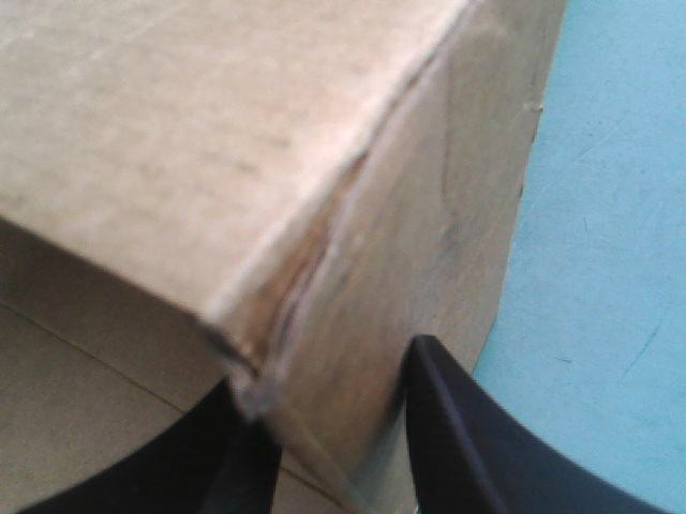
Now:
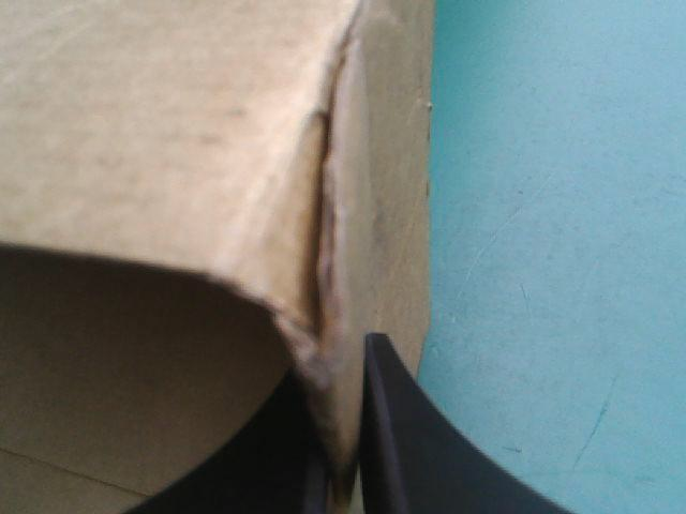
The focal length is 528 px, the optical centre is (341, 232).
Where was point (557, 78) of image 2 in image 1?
[637, 32]
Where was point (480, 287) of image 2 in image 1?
[543, 218]
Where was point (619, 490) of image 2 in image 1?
[661, 403]
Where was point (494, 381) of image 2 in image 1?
[550, 301]
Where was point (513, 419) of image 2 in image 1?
[566, 334]
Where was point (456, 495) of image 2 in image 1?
on the gripper
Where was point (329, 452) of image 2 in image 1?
on the gripper
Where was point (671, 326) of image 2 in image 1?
out of view
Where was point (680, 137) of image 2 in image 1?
out of view
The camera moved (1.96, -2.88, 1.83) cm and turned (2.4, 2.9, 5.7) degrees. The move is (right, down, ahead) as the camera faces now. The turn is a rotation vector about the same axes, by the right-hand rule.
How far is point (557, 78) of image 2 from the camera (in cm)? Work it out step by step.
Match in image 1: (637, 32)
Lens distortion: small
Corrected for the turn = (637, 32) rotated by (-2.4, -2.9, -5.7) degrees = (579, 36)
Shift in y = 36 - 78 = -42 px
Pixels from centre = 36 - 232 = -196 px
Depth = (focal length · move down - pixels from centre · move ahead) / shift = (528 · (-2.88) - (-196) · 1.83) / (-42) = (-1520.64 - (-358.68)) / (-42) = -1161.96 / (-42) = 27.7 cm
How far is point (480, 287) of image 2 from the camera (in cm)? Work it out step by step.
Match in image 1: (543, 218)
Lens distortion: small
Corrected for the turn = (543, 218) rotated by (-2.4, -2.9, -5.7) degrees = (512, 222)
Shift in y = 222 - 287 = -65 px
Pixels from centre = 222 - 232 = -10 px
Depth = (focal length · move down - pixels from centre · move ahead) / shift = (528 · (-2.88) - (-10) · 1.83) / (-65) = (-1520.64 - (-18.3)) / (-65) = -1502.34 / (-65) = 23.1 cm
